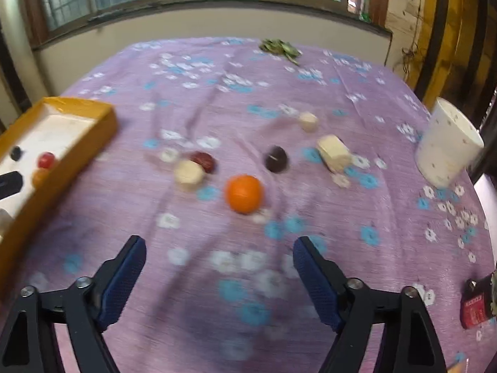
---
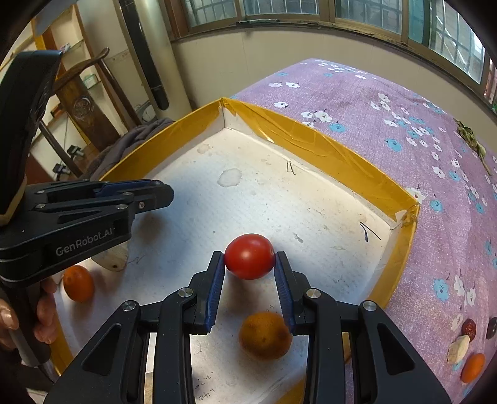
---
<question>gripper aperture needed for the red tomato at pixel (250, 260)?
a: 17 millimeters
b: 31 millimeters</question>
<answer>b</answer>
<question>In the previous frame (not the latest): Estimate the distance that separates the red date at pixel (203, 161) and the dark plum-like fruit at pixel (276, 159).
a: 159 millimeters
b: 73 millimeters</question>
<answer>b</answer>
